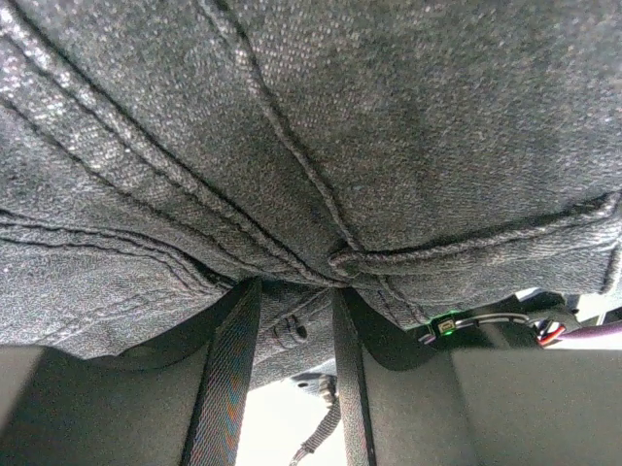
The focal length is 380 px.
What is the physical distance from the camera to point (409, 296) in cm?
12.9

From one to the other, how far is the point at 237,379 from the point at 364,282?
1.96 inches

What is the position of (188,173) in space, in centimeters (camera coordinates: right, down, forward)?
(-2.9, -1.5, 8.8)

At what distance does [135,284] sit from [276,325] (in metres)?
0.057

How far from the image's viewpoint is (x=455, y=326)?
0.169m

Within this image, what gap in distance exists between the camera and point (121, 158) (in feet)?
0.267

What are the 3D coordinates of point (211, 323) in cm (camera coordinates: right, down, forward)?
(-2.5, 2.1, 9.4)

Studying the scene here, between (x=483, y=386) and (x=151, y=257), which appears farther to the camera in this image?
(x=151, y=257)

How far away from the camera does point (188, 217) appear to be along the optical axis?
0.321ft

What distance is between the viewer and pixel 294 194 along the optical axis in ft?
0.322

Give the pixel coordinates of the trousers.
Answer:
[341,126]

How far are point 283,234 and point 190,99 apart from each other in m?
0.046

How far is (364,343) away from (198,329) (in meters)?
0.039

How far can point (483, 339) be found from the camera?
0.525ft

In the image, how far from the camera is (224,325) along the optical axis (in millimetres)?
93

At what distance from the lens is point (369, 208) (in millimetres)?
101

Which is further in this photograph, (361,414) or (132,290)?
(132,290)
